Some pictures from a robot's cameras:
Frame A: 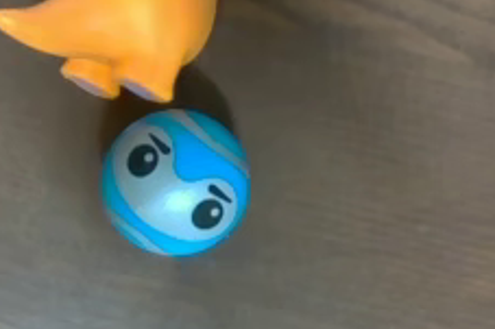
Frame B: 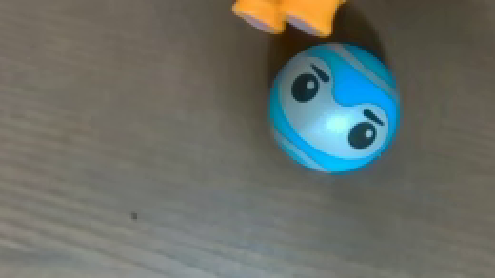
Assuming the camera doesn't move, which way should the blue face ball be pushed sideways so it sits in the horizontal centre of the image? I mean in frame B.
Left
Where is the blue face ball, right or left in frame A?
Left
